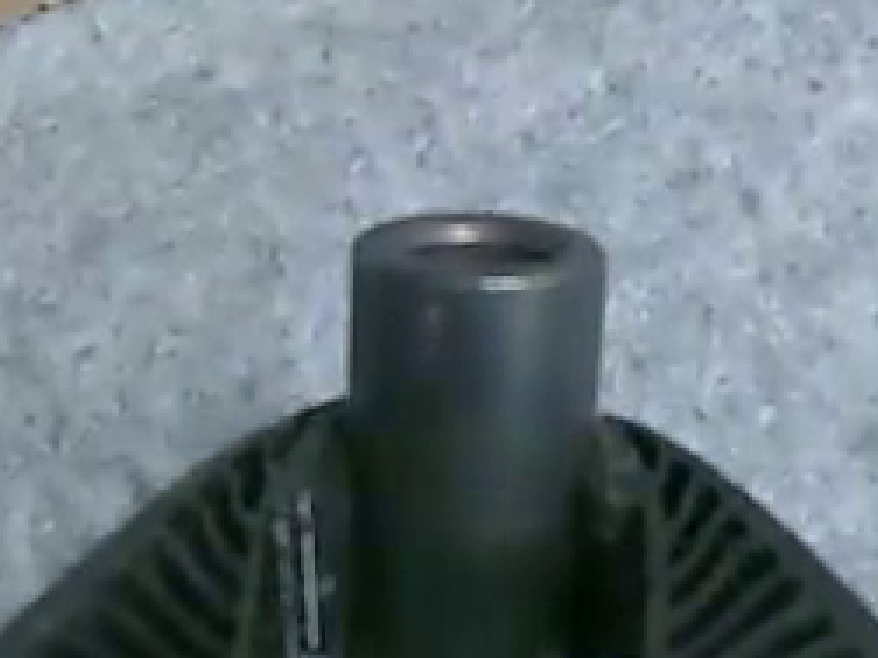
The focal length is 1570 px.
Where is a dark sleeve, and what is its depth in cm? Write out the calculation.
Pixel: (470, 348)
Opposite edges: (354, 476), (584, 484)
Span in pixels = sqrt((584 - 354)**2 + (484 - 476)**2) = 230 px
True span ~ 1.8 cm
Depth = focal length * true span / span in pixels = 1570 * 1.8 / 230 = 12.3 cm
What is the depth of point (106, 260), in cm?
19.0
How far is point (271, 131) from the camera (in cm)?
19.4
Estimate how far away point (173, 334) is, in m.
0.184
